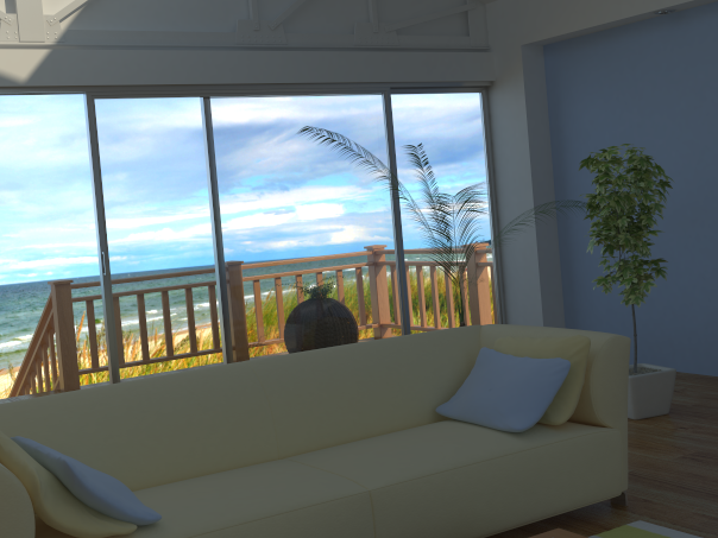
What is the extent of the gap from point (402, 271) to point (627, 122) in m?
1.76

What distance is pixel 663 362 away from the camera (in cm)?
664

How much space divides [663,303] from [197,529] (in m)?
4.31

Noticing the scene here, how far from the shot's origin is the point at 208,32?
6.34 metres

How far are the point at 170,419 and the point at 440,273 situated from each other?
3909 mm

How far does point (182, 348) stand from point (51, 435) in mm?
2841

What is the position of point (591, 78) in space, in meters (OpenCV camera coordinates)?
(1.54, -1.26, 6.90)

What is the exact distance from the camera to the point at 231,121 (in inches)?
254

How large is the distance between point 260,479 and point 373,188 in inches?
149

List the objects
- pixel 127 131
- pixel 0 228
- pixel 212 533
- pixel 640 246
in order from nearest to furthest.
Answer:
pixel 212 533 → pixel 640 246 → pixel 127 131 → pixel 0 228

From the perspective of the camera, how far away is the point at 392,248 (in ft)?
23.2

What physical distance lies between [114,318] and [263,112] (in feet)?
5.16

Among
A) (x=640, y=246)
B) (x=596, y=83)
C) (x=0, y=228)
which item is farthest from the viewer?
(x=0, y=228)

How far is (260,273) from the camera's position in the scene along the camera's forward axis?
6.57 meters

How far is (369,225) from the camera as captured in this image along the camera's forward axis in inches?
274

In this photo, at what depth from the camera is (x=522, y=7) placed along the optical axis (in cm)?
710

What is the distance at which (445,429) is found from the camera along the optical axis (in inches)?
153

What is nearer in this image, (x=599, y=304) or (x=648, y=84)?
(x=648, y=84)

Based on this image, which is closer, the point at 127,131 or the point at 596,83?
the point at 127,131

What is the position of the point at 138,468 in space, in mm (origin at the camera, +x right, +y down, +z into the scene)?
(-733, 664, 3556)

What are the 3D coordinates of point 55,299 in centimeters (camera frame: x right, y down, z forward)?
(-226, 23, 791)

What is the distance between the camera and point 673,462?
4.50 m

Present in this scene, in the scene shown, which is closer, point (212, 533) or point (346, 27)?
point (212, 533)
